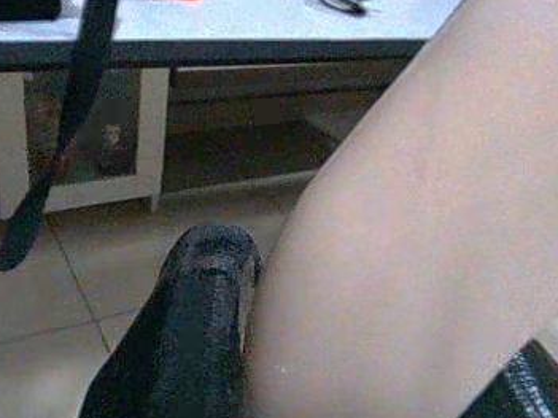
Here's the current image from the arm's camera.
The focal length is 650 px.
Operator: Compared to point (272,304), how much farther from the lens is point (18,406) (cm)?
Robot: Around 86.9 cm deeper.
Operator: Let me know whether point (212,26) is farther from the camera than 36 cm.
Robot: yes
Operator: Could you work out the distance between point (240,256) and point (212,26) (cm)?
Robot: Close to 45.5 cm.
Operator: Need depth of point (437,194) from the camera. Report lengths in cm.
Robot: Roughly 5.6 cm.
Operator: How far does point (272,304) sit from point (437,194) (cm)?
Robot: It comes to 2.0 cm.
